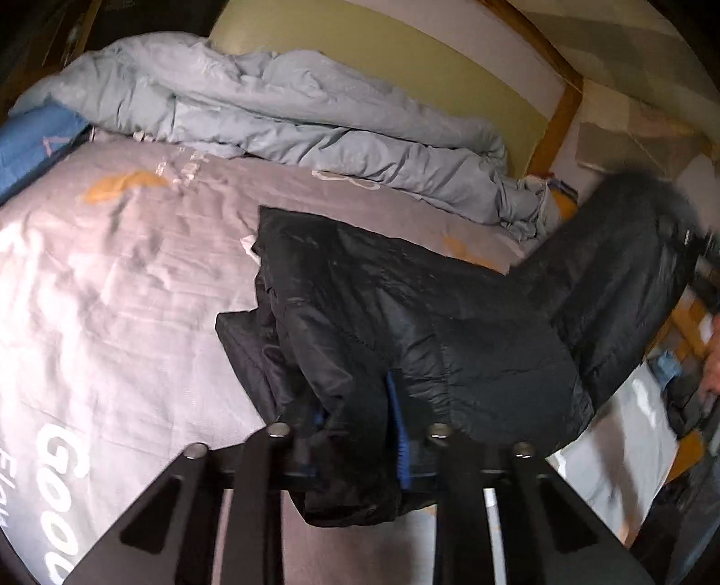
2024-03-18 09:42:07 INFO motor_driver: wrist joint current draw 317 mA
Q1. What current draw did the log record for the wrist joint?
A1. The log recorded a current draw of 317 mA.

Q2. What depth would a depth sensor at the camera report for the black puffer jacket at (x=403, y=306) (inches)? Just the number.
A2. 6.2

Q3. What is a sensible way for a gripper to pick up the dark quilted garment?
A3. Pinch a fold or edge gently.

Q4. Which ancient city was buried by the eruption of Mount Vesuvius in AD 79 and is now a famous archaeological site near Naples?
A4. The city was Pompeii.

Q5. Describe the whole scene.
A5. A black quilted garment lies partly folded on a bed with a pale printed sheet, and one part of it is raised on the right. A rumpled grey duvet is bunched up along the far side, with something blue at the left edge. Dark gripper jaws reach in from the bottom of the view.

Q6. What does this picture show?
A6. It shows a black padded garment being handled on a bed, with a crumpled grey duvet behind it and a gripper in the foreground.

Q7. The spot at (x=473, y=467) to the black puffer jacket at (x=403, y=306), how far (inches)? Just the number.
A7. 4.2

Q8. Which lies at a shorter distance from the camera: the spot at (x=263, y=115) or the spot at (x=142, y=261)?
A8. spot at (x=142, y=261)

